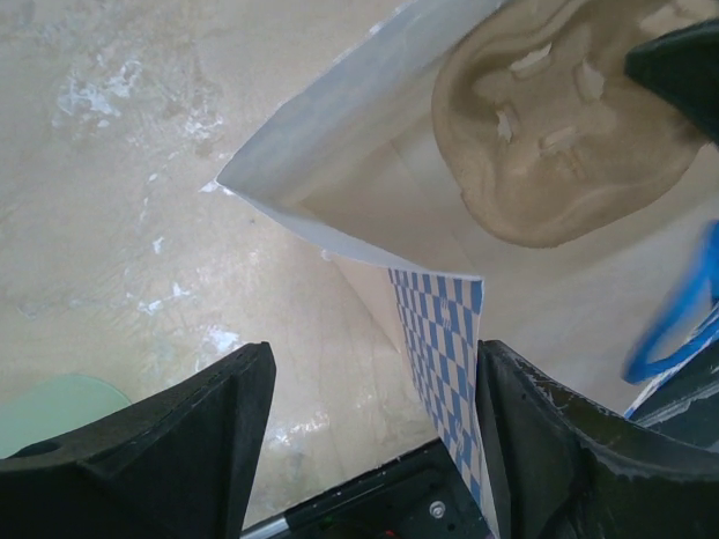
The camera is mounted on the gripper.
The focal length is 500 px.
Input: Does the brown cup carrier near x=564, y=145 lie on the left-hand or right-hand side of the gripper?
Output: Right
Input: How deep is the brown cup carrier near x=564, y=145 relative to the fingertips, in the gripper's pointing direction (millimetres)?
Output: Roughly 125 millimetres
